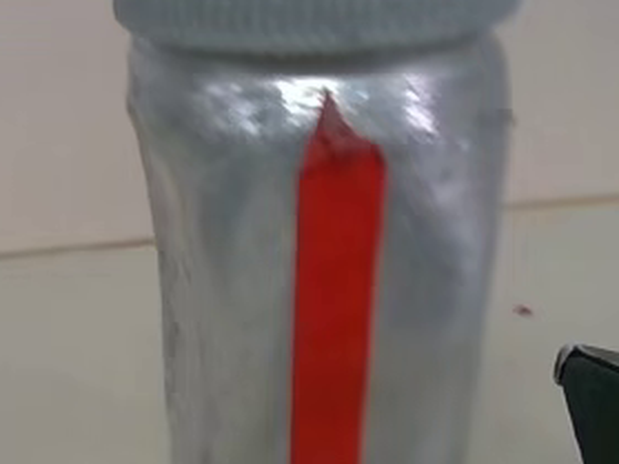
**Question:** 5.3 centimeters — is the point at 218,247 closer than that to the camera?
**Answer:** Nope.

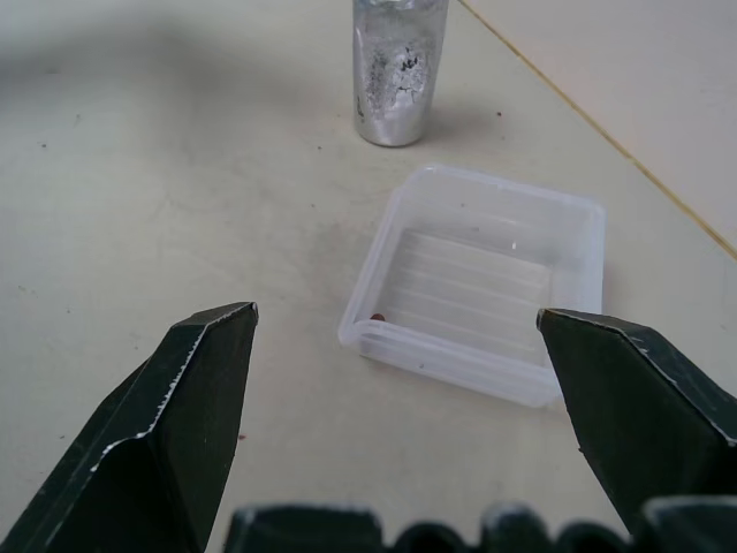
**Question:** 60 centimeters — is the point at 276,159 closer than that to the camera?
**Answer:** Yep.

